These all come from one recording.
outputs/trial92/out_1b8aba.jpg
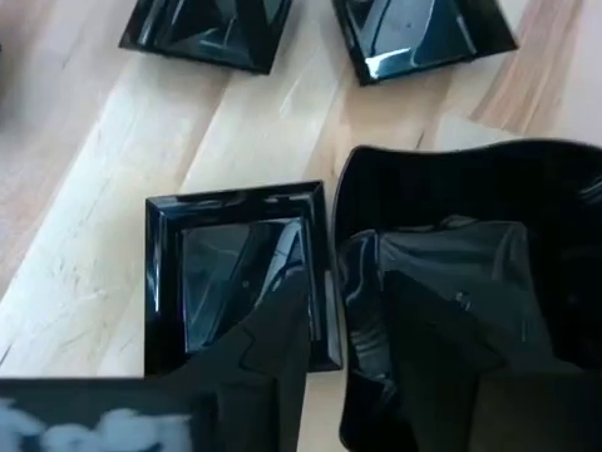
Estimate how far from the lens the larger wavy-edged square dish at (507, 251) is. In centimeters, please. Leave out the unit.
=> 14
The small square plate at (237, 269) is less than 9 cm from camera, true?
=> nope
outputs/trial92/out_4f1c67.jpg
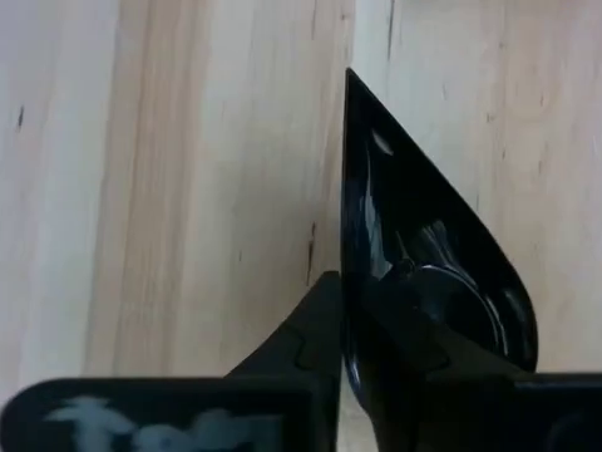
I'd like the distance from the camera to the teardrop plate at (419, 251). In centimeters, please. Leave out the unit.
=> 11
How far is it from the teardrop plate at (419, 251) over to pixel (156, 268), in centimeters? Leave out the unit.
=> 8
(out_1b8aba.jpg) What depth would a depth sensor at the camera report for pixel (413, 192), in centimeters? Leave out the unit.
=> 14
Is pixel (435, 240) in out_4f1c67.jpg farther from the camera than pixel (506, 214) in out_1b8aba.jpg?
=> nope
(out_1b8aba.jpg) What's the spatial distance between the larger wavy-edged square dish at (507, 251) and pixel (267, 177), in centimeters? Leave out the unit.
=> 9
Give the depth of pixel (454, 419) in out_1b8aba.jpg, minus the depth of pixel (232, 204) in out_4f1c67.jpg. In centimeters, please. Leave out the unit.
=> -5
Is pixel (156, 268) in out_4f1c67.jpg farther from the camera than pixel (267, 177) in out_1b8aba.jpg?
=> nope
